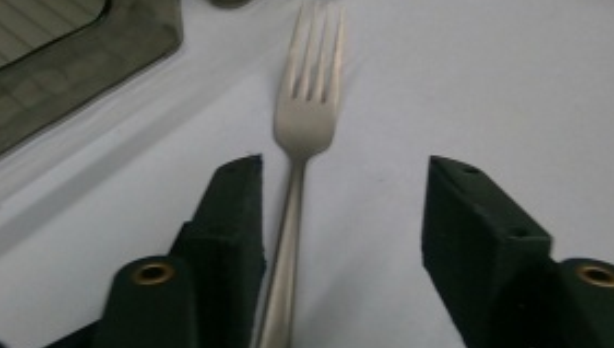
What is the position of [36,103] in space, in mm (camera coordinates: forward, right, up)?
(157, -91, 23)

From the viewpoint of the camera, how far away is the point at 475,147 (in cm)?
19.0

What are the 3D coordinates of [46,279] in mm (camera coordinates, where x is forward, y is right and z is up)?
(139, -76, -31)

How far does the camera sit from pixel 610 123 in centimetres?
20.9

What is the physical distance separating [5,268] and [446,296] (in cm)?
12.6

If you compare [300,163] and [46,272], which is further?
[300,163]

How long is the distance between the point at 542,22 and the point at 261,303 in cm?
21.1

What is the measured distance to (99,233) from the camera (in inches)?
5.87

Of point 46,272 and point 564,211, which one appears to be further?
point 564,211

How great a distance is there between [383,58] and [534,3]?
0.357 feet

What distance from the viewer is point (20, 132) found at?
6.26 inches

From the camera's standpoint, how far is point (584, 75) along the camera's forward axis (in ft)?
0.743

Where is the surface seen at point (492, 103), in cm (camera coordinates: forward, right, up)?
(20.7, 8.1, 3.1)

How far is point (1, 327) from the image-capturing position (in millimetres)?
129

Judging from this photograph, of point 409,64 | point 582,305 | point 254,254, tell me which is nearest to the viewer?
point 582,305

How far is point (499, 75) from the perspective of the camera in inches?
8.61

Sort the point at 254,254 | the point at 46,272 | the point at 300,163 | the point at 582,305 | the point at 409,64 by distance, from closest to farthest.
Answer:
the point at 582,305 → the point at 254,254 → the point at 46,272 → the point at 300,163 → the point at 409,64

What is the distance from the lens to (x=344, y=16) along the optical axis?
0.229 meters

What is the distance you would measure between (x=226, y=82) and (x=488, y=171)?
0.110 m

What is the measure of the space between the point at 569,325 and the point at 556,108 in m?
0.173

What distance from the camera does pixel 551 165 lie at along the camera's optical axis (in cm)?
19.0

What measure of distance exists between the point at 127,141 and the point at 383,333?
11.0cm

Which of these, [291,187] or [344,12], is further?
[344,12]
